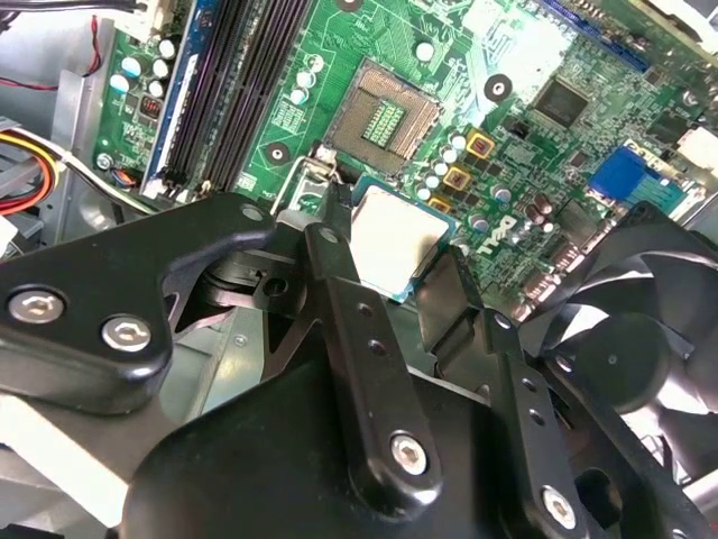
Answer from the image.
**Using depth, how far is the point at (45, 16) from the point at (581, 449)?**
approx. 0.257 m

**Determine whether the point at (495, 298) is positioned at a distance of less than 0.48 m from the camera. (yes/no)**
yes

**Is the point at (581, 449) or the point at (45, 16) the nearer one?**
the point at (581, 449)

